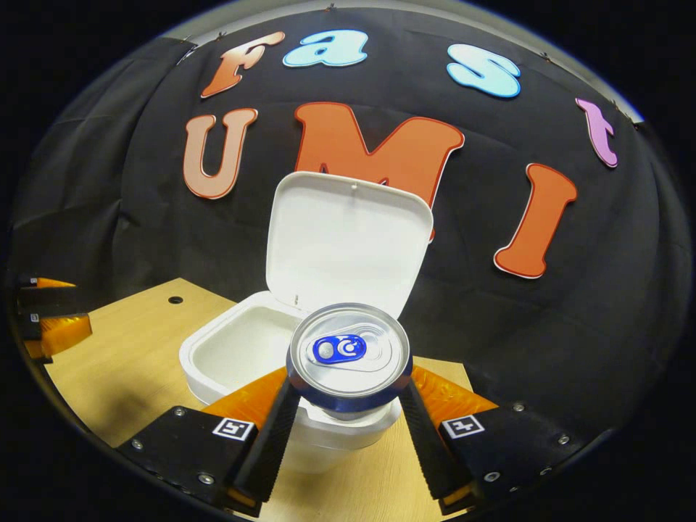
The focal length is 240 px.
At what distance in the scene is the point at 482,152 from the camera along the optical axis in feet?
1.127

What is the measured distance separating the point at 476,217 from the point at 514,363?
512 mm

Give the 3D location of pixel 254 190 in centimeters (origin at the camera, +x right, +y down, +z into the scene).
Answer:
(-23.0, -19.9, 51.3)

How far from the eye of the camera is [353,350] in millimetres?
106

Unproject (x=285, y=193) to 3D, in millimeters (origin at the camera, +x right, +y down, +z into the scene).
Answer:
(-76, -94, 266)

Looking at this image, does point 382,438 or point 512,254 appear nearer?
point 382,438

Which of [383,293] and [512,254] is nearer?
[383,293]

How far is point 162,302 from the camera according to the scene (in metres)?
0.578

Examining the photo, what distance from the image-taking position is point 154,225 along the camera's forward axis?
61.4 cm

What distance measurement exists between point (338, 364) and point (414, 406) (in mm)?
46

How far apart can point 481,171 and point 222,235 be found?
674 mm

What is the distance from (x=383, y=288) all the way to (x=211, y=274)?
65.6 cm

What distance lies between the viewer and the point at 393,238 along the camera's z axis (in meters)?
0.256

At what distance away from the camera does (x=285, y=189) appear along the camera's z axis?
0.864 feet

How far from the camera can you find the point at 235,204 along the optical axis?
21.52 inches

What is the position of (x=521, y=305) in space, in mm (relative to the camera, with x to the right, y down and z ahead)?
(428, 120, 441)

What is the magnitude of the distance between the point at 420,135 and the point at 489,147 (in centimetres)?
14.2

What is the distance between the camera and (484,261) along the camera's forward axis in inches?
17.03

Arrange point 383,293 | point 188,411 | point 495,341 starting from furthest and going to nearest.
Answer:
point 495,341 → point 383,293 → point 188,411

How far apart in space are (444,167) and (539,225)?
0.248 meters

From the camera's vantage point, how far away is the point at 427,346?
57.2 centimetres

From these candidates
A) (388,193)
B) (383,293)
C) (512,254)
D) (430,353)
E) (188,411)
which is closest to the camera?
(188,411)

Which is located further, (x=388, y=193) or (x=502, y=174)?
(x=502, y=174)
